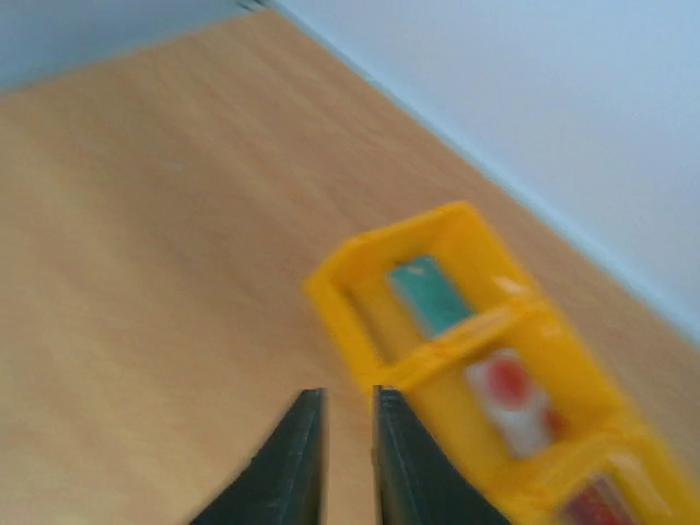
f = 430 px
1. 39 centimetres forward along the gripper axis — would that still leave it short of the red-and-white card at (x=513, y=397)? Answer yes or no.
no
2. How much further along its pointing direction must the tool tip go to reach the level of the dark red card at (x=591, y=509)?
approx. 15.9 centimetres
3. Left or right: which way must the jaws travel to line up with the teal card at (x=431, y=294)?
right
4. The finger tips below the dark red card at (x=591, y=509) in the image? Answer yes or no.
no
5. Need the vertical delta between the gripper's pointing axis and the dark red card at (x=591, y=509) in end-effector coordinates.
down: 26.9 centimetres
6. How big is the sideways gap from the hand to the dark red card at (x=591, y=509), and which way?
right: 20.1 centimetres
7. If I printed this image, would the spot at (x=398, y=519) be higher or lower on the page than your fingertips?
lower
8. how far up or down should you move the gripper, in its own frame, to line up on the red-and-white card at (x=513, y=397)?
down: 21.4 centimetres
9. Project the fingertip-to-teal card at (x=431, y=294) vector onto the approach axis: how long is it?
approx. 31.1 centimetres
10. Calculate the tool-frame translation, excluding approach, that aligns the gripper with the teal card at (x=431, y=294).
right: 8.3 centimetres / down: 15.3 centimetres
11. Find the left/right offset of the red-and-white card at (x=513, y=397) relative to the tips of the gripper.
right: 15.1 centimetres
